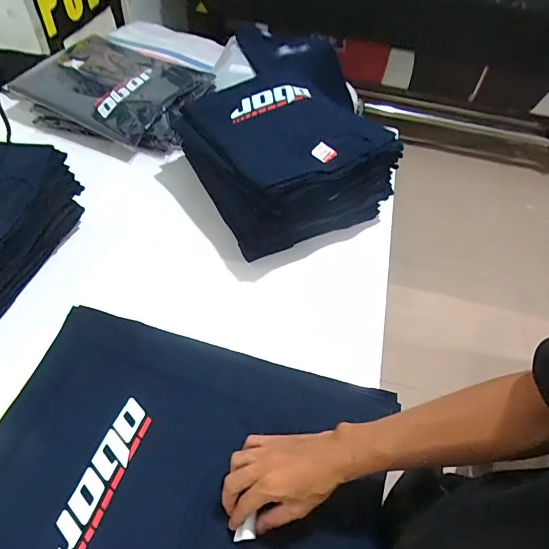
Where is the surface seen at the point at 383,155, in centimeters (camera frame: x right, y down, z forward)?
(19.6, -21.4, 76.4)

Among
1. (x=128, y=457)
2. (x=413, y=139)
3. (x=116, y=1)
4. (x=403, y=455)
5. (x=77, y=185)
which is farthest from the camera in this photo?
(x=413, y=139)

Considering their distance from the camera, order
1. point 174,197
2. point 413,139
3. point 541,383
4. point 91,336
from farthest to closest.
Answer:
point 413,139 > point 174,197 > point 91,336 > point 541,383

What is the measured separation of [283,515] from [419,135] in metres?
2.44

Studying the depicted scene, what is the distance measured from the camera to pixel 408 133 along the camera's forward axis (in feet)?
8.05

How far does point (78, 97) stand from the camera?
3.028ft

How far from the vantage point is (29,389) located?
0.57 meters

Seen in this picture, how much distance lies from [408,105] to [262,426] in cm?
212.3

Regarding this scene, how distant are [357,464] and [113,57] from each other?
1013mm

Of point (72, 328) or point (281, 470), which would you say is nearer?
point (281, 470)

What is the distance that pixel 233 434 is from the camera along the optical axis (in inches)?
22.55

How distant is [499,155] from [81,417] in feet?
8.12

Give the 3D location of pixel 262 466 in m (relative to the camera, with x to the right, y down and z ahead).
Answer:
(-0.014, 0.219, 0.484)

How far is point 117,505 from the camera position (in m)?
0.51

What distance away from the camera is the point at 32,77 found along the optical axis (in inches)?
35.43

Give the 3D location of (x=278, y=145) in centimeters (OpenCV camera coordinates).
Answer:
(0.7, -23.4, 76.6)

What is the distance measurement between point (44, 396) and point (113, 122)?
23.02 inches

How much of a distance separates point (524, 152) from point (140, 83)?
2171 mm

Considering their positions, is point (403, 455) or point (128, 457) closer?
point (403, 455)

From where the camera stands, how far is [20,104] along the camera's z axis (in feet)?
3.03

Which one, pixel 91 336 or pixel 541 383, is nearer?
pixel 541 383

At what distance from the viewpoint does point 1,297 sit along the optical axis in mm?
638

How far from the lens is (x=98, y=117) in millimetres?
897
